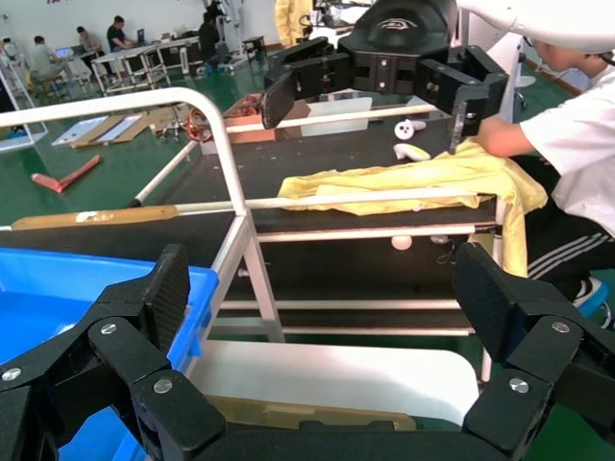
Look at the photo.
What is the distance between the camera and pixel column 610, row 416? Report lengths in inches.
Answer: 3.9 in
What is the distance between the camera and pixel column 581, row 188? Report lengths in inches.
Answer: 60.1 in
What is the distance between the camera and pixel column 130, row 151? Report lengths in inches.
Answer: 169.4 in
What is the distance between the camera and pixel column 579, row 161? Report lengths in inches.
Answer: 52.8 in
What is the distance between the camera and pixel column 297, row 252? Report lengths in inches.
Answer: 68.6 in
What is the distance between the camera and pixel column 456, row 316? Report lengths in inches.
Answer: 57.0 in
